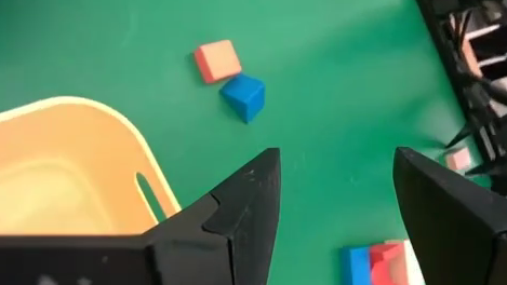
**Euclidean distance, fingertips → the small blue block at 243,89?**
Distance is 210 millimetres.

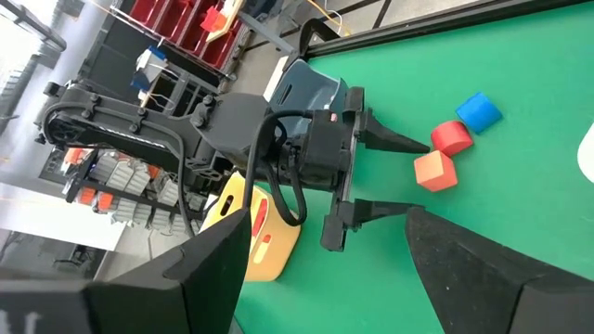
**Euclidean distance, fingertips → the small blue block?**
Distance is 272 millimetres.

